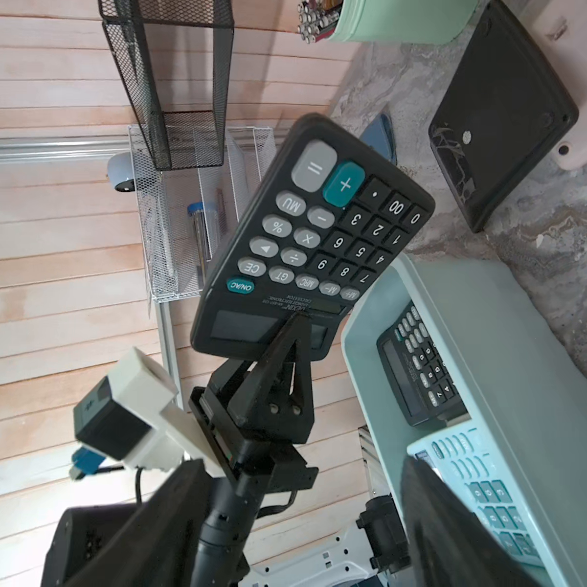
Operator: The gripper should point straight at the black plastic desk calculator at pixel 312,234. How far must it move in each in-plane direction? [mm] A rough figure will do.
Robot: Move 2 mm to the right and 31 mm up.
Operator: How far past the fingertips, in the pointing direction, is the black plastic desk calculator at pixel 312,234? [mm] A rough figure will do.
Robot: 118 mm more.
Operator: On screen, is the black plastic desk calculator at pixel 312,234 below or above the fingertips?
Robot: The black plastic desk calculator at pixel 312,234 appears above the fingertips in the image.
